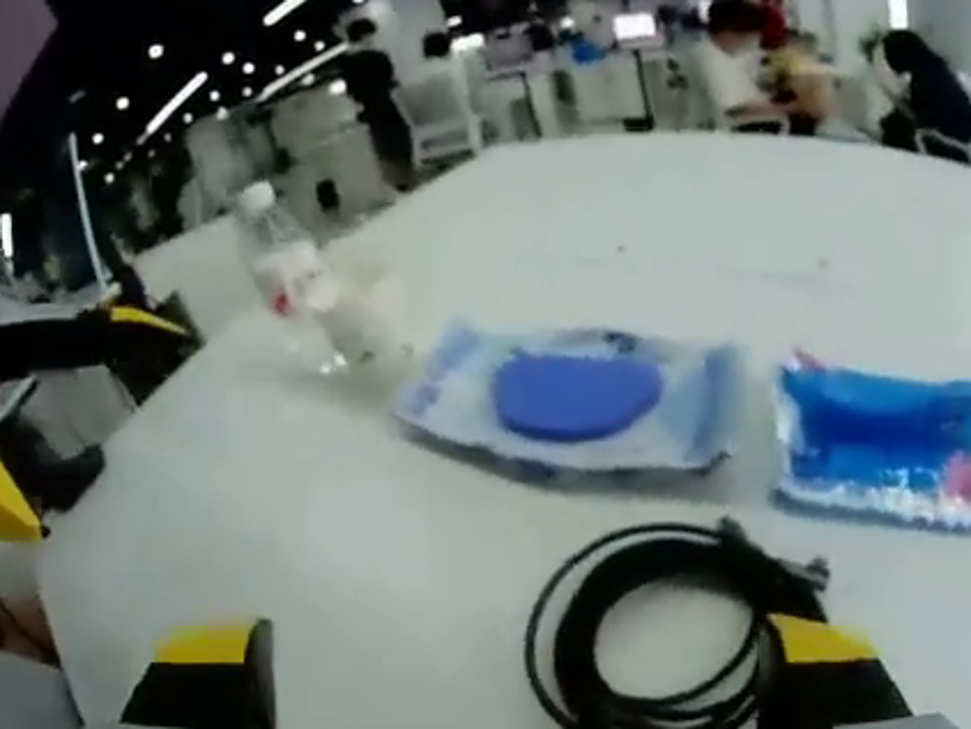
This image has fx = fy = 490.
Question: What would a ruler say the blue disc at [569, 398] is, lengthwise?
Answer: about 10.2 cm

